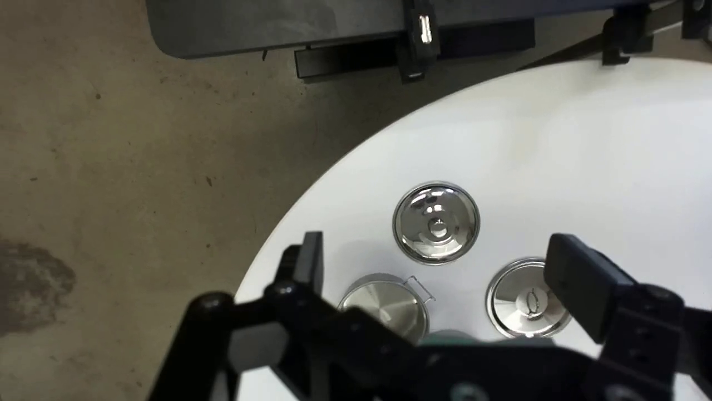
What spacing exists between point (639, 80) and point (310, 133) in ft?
2.95

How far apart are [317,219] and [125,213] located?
1050 millimetres

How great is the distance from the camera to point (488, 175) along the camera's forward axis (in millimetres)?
443

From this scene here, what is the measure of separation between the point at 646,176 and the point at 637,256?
0.292 ft

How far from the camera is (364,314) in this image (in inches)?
3.90

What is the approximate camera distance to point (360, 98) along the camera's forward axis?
119.2 cm

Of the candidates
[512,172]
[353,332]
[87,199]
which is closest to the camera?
[353,332]

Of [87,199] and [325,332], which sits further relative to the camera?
[87,199]

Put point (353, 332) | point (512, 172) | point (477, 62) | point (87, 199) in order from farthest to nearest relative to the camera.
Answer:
point (87, 199) → point (477, 62) → point (512, 172) → point (353, 332)

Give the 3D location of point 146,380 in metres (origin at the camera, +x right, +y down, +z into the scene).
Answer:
(-0.722, 0.614, 1.397)

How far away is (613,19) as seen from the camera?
14.84 inches

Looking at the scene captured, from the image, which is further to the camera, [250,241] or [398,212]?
[250,241]

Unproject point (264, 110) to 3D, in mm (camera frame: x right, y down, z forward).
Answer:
(-270, -262, 1189)

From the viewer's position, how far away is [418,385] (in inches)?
2.93

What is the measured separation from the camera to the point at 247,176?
123.1 centimetres

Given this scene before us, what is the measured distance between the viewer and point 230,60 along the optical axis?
1.16m

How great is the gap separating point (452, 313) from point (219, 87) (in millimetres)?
982

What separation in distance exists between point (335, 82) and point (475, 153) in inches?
32.20

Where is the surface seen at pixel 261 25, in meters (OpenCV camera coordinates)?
(-0.083, -0.151, 0.353)

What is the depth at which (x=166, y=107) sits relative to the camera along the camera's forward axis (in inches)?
47.03

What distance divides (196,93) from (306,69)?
0.33 meters

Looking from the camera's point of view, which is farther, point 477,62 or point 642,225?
point 477,62

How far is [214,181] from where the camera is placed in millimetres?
1234
